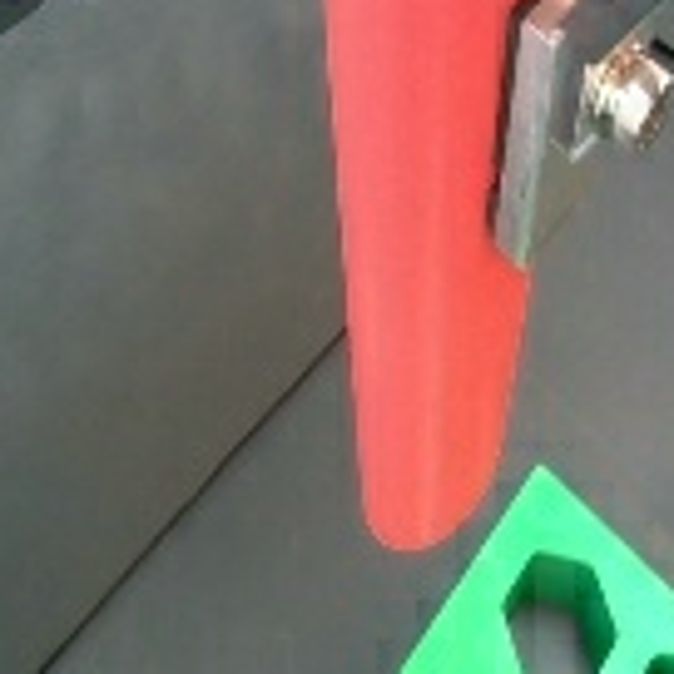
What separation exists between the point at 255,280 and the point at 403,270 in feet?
1.012

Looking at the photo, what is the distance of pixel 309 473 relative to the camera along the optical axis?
18.00 inches

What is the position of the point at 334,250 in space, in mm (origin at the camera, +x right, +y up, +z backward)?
(-1, 41, -484)

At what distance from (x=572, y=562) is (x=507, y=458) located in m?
0.084

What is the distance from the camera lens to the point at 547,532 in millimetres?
377

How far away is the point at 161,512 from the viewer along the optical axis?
442 mm

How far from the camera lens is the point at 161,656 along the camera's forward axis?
41.9cm

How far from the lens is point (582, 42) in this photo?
116mm

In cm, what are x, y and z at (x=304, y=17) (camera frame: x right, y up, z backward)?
(-1.9, 14.5, -46.5)

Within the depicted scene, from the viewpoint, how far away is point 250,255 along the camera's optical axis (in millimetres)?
458

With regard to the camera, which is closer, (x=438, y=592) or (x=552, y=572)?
(x=552, y=572)

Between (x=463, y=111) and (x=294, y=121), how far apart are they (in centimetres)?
34.3

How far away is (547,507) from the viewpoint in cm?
38.2

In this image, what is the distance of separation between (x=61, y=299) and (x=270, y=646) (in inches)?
6.80

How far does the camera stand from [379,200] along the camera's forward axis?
0.148 meters

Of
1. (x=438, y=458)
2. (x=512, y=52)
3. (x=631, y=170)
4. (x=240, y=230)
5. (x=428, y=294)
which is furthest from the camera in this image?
(x=631, y=170)

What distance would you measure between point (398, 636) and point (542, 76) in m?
0.328

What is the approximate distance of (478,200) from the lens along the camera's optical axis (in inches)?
5.85

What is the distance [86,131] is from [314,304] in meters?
0.150

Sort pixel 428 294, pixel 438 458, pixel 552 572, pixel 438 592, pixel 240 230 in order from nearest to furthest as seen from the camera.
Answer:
pixel 428 294 < pixel 438 458 < pixel 552 572 < pixel 438 592 < pixel 240 230

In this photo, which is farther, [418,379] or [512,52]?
[418,379]

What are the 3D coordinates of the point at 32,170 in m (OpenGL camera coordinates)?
(-0.152, 0.063, -0.400)
